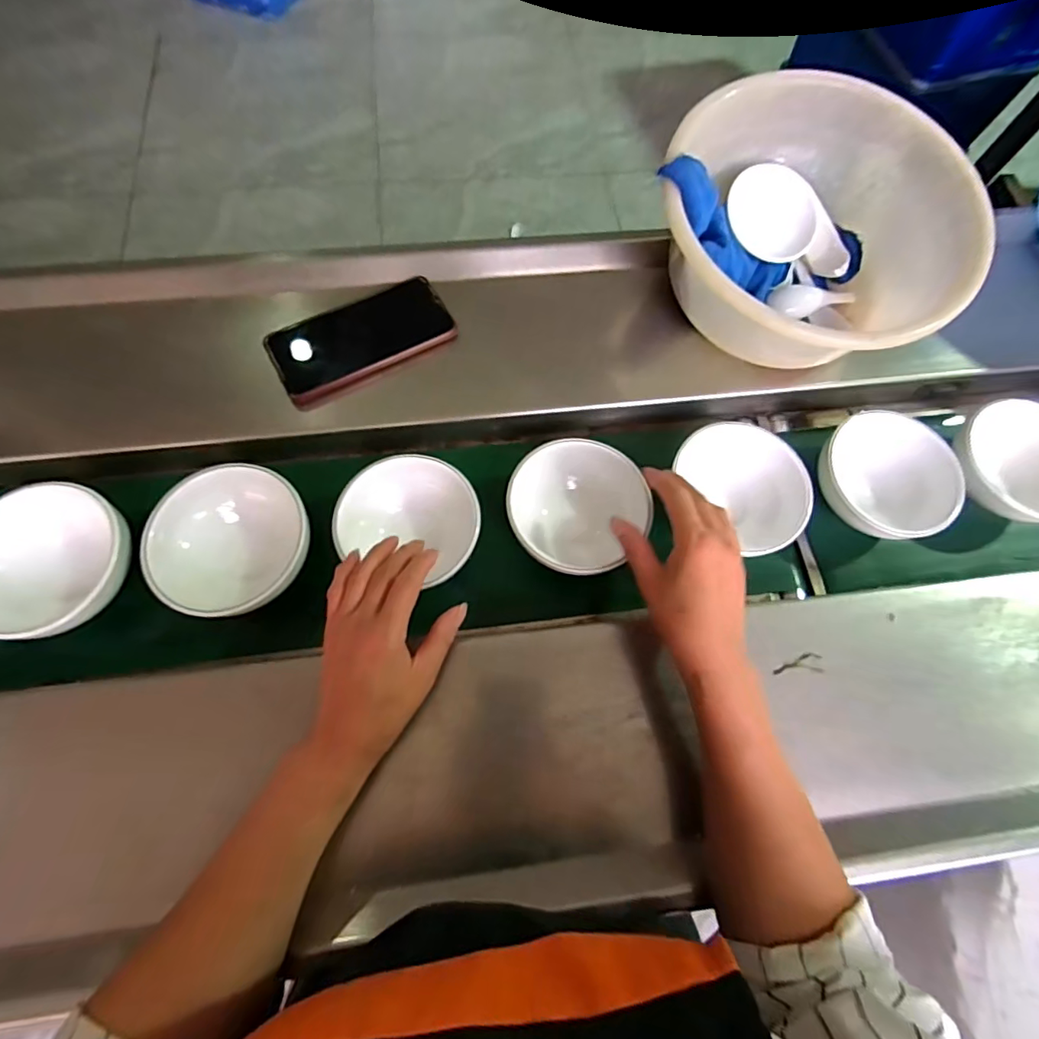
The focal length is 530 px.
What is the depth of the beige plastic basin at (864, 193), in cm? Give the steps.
Edge pixels: (665, 215), (994, 215)
Real size across the line of sight ≈ 29.6 cm
Size in the image = 994 - 665 = 329 px
Depth = focal length × real size / size in the image = 530 × 29.6 / 329 = 47.7 cm
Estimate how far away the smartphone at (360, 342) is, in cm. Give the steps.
Edge pixels: (277, 376), (441, 299)
Real size across the line of sight ≈ 16.8 cm
Size in the image = √((441 - 277)² + (376 - 299)²) = 181 px
Depth = focal length × real size / size in the image = 530 × 16.8 / 181 = 49.2 cm
